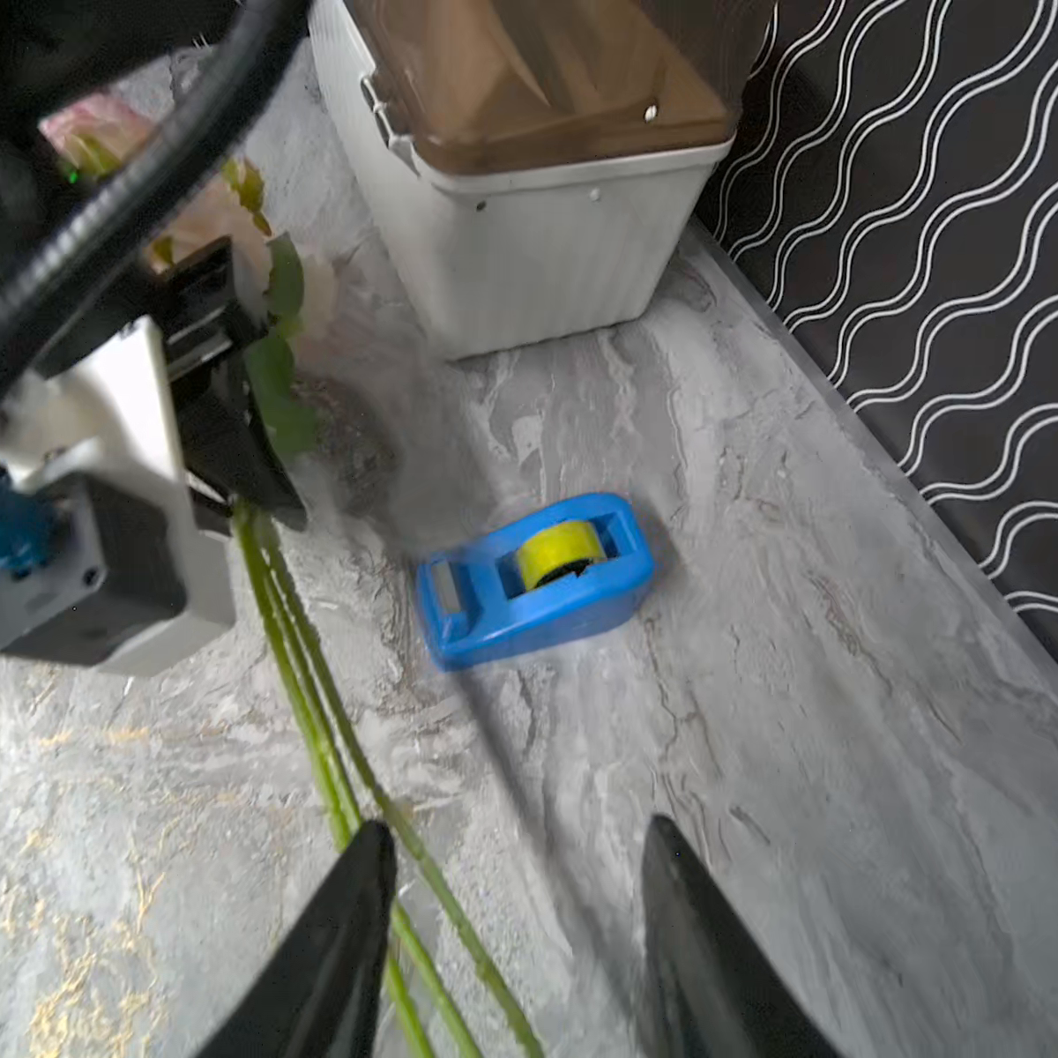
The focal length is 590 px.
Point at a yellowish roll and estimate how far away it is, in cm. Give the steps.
Location: (564, 548)
Edge pixels: (517, 567), (598, 536)
Apparent size = sqrt((598 - 517)^2 + (567 - 536)^2) = 87 px
Physical size: about 4.1 cm
Distance = focal length * physical size / apparent size = 590 * 4.1 / 87 = 27.8 cm
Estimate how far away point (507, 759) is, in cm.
28.8
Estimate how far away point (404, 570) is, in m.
0.324
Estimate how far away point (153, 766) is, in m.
0.265
